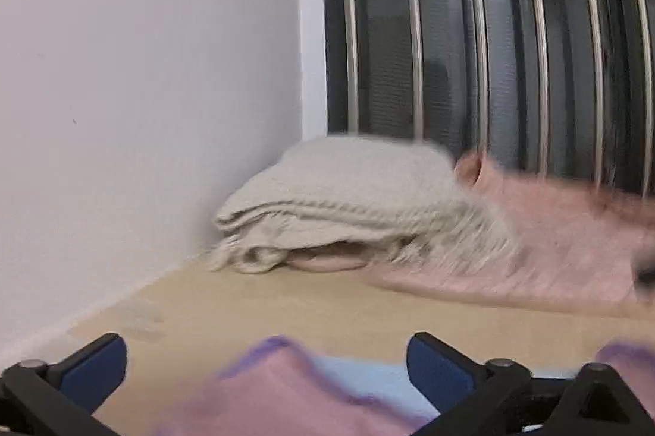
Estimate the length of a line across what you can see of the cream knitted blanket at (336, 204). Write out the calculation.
True size ~ 30.3 cm
Edge pixels: (224, 204), (486, 204)
Size in pixels = 486 - 224 = 262 px
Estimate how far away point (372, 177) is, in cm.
48.6
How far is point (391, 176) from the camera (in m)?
0.487
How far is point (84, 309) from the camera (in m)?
0.347
